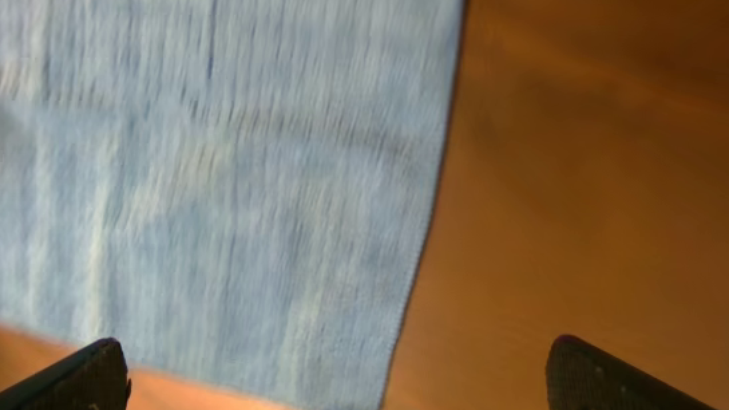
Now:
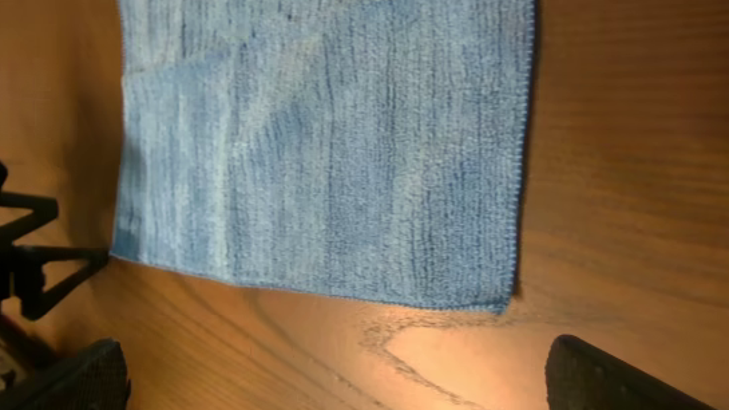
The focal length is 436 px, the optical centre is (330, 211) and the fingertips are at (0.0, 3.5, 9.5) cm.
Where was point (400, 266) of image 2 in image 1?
[289, 376]
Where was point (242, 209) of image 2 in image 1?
[122, 292]
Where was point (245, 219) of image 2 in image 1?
[125, 302]
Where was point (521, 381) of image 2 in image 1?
out of view
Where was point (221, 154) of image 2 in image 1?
[97, 228]
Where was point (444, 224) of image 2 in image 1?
[332, 351]
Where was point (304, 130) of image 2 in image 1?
[201, 236]
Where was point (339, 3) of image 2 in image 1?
[254, 121]
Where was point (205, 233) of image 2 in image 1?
[70, 303]
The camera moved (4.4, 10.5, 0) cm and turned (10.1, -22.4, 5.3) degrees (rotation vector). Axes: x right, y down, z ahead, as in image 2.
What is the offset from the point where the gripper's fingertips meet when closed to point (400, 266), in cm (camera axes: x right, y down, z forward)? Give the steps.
In image 1: (289, 376)
Lens distortion: small
Corrected for the turn = (289, 376) rotated by (-10.1, 22.4, -5.3) degrees = (490, 478)
Shift in y = 478 - 266 = 212 px
Pixels from centre = 478 - 211 = 267 px
Depth = (focal length * move down - pixels from centre * move ahead) / shift = (436 * 10.5 - 267 * 0) / 212 = (4578 - 0) / 212 = 4578 / 212 = 21.6 cm
Right of the camera = (x - centre x) * depth / focal length = (400 - 330) * 21.6 / 436 = 3.5 cm
Down from the camera = (y - centre y) * depth / focal length = (266 - 211) * 21.6 / 436 = 2.7 cm
Offset = (right, down, depth) - fingertips = (3.5, 2.7, 21.6) - (0.0, 3.5, 9.5) = (3.5, -0.8, 12.1) cm
If I closed now, would that point be between the fingertips? no
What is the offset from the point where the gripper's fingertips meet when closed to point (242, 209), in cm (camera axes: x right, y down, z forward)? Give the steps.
In image 1: (122, 292)
Lens distortion: small
Corrected for the turn = (122, 292) rotated by (-10.1, 22.4, -5.3) degrees = (312, 374)
Shift in y = 374 - 209 = 165 px
Pixels from centre = 374 - 211 = 163 px
Depth = (focal length * move down - pixels from centre * move ahead) / shift = (436 * 10.5 - 163 * 0) / 165 = (4578 - 0) / 165 = 4578 / 165 = 27.7 cm
Right of the camera = (x - centre x) * depth / focal length = (242 - 330) * 27.7 / 436 = -5.6 cm
Down from the camera = (y - centre y) * depth / focal length = (209 - 211) * 27.7 / 436 = -0.1 cm
Offset = (right, down, depth) - fingertips = (-5.6, -0.1, 27.7) - (0.0, 3.5, 9.5) = (-5.6, -3.6, 18.2) cm
If I closed now, would that point be between the fingertips? no
